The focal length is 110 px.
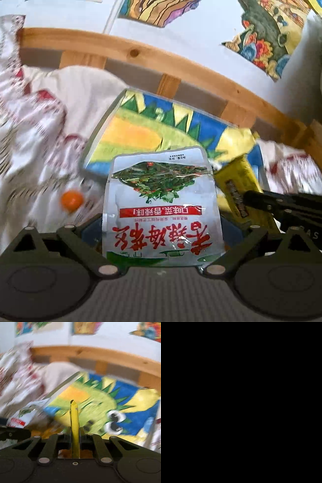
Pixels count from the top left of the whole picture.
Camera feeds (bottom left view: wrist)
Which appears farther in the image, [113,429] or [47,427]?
[47,427]

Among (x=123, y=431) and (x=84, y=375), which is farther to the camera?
(x=84, y=375)

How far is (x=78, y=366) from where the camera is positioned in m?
0.480

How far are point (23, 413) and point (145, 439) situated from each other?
28.8 cm

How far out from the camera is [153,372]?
12.69 inches

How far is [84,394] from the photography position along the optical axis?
1.295ft

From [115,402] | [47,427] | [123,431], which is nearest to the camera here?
[123,431]

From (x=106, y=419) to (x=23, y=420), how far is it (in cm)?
22.1

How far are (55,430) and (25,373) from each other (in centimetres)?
33.2

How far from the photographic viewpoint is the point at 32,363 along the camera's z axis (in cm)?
51.2

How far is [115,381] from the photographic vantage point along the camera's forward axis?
38.8 centimetres

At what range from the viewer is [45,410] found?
1.170ft

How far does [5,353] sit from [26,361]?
0.428 ft

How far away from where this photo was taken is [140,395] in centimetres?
33.3

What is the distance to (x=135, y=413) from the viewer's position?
0.962ft

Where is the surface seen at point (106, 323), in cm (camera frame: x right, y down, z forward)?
(11.9, -35.1, 36.9)

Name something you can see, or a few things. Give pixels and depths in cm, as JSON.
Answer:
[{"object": "yellow packet", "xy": [74, 420], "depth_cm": 13.7}]

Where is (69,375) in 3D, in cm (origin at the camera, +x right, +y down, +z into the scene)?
(-4.8, -12.2, 47.1)
